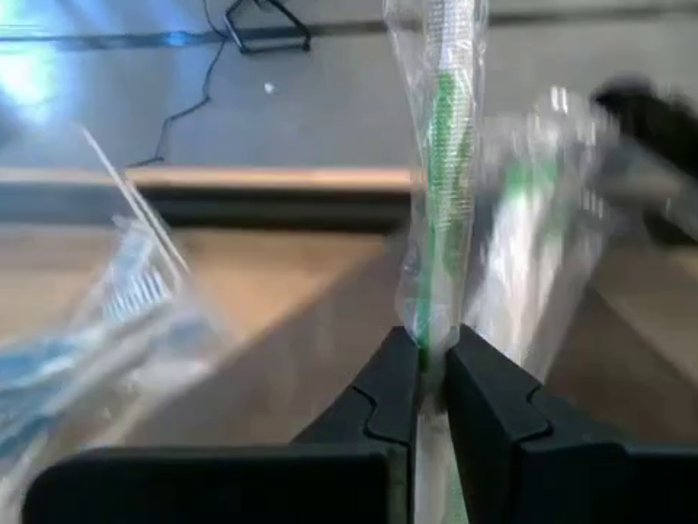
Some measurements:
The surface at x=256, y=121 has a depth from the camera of 1574 mm.
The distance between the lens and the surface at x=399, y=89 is 1486 mm.
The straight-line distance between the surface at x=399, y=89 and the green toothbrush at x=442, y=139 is 1499 mm.
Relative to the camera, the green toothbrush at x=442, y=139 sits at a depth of 87 mm.
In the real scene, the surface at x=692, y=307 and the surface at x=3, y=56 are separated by 2726 mm, point to point.
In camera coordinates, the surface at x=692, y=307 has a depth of 182 mm.
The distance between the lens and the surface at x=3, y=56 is 2172 mm.
